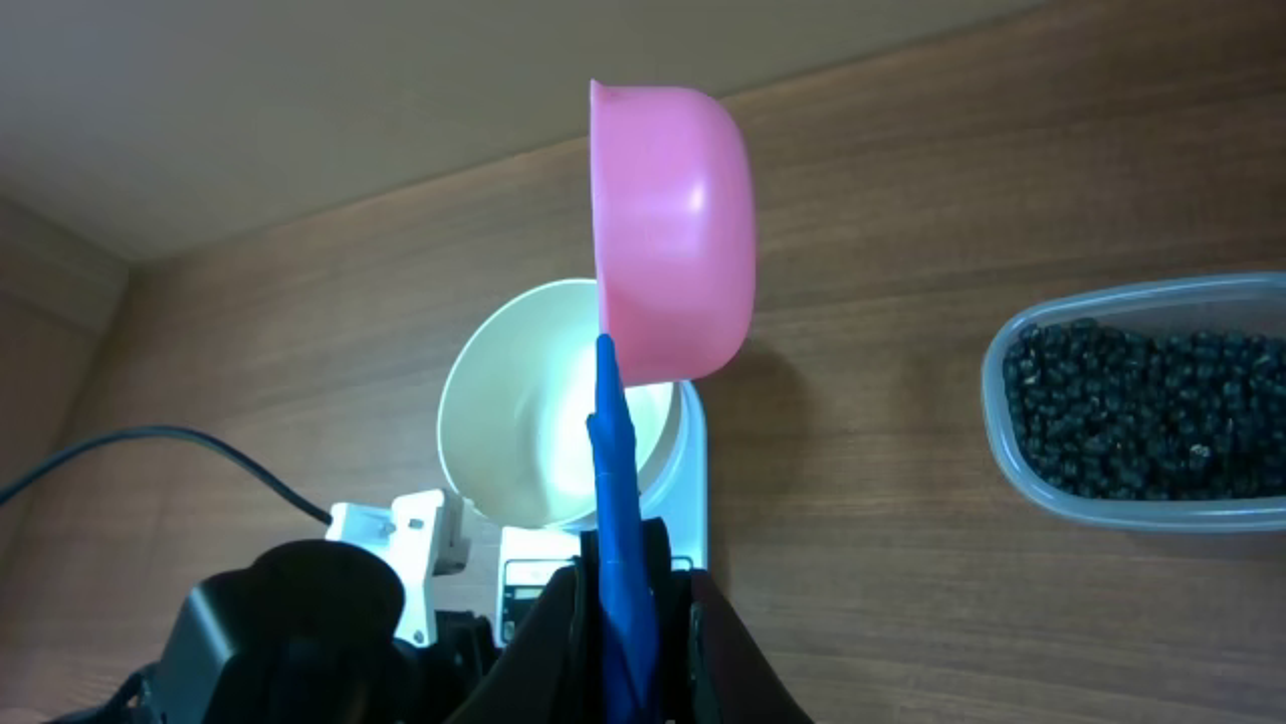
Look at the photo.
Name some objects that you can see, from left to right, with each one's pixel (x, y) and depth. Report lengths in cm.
- white bowl: [515, 407], 47.6 cm
- digital kitchen scale: [529, 558], 45.7 cm
- clear plastic container: [1252, 302], 31.5 cm

